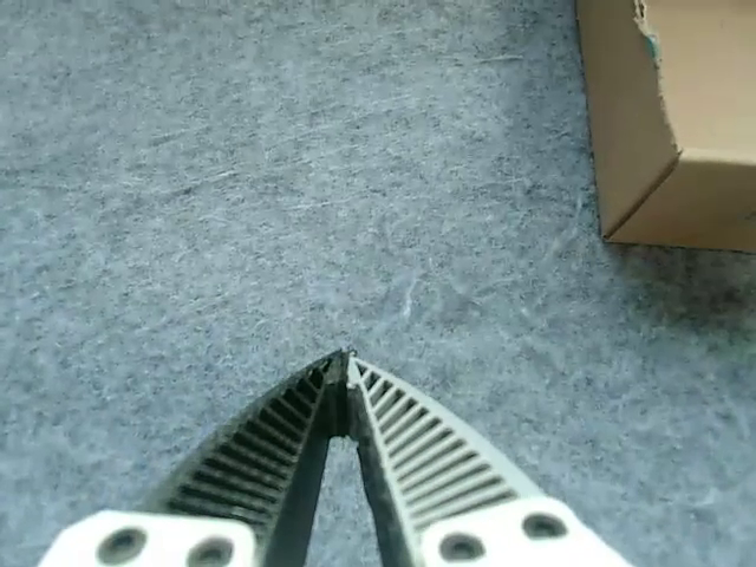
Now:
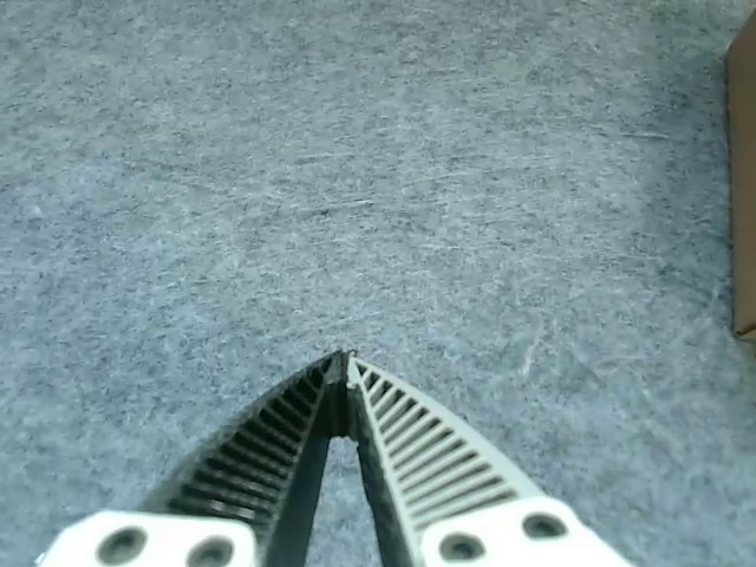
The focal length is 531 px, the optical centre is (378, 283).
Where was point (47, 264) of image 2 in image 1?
out of view
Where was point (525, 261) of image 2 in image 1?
[396, 205]
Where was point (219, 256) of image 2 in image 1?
[82, 256]
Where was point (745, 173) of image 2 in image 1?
[596, 79]
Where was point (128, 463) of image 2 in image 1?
[19, 483]
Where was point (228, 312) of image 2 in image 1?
[101, 311]
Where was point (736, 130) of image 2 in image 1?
[585, 38]
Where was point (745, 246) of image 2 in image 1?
[602, 152]
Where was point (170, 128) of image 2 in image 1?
[9, 130]
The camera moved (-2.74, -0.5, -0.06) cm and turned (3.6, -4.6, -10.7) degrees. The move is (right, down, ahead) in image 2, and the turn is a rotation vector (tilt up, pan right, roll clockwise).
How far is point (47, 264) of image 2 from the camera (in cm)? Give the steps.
Match in image 1: out of view, so can't triangulate
Estimated depth ≈ 19.7 cm
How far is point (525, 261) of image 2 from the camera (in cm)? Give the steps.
Match in image 1: (396, 205)
Lens distortion: small
Without the rotation = (396, 205) rotated by (-3.6, 4.6, 10.7) degrees = (449, 247)
Shift in x = 449 − 525 = -76 px
Pixels from centre = 449 − 378 = 71 px
Depth = (focal length × move right − pixels from centre × move ahead) / shift = (531 × (-2.74) − 71 × (-0.06)) / (-76) = (-1454.94 − (-4.26)) / (-76) = -1450.68 / (-76) = 19.1 cm
